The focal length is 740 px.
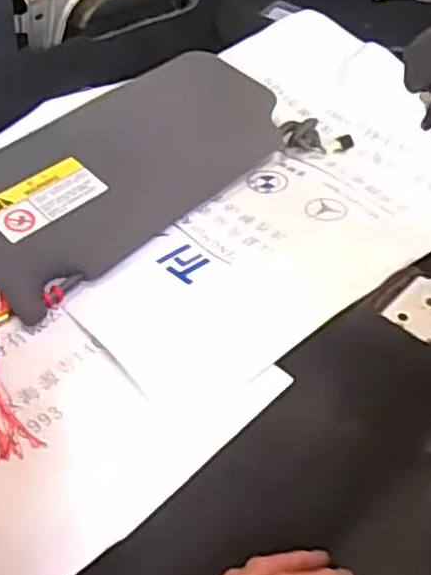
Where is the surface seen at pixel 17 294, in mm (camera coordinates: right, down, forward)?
(-182, 6, 676)

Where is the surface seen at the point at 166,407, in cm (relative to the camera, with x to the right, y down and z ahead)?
(-4.0, 9.7, 61.5)

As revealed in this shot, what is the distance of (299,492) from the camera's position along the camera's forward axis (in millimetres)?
562

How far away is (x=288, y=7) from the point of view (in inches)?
42.48

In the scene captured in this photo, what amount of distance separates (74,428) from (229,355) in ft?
0.483

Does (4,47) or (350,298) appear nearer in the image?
(350,298)

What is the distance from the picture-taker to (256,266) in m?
0.725

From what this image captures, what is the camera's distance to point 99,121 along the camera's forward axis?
31.48 inches

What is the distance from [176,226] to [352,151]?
0.266m

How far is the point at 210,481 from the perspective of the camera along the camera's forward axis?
569mm

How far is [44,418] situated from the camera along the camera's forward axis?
23.58 inches

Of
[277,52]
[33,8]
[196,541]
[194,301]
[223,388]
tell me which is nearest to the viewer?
[196,541]

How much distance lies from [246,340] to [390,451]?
0.154 metres

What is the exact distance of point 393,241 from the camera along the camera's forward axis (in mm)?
753

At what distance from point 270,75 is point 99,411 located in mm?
554

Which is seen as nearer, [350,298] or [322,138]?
[350,298]

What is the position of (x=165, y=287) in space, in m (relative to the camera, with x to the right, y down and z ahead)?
(-0.048, 0.000, 0.706)

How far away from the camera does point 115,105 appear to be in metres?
0.815

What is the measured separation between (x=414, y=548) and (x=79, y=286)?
1.204 ft

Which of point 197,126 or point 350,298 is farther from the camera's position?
point 197,126

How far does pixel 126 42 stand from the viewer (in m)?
0.894

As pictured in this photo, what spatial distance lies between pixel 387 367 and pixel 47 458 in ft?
0.926

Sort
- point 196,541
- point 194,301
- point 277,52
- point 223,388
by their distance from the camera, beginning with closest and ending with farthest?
point 196,541 < point 223,388 < point 194,301 < point 277,52
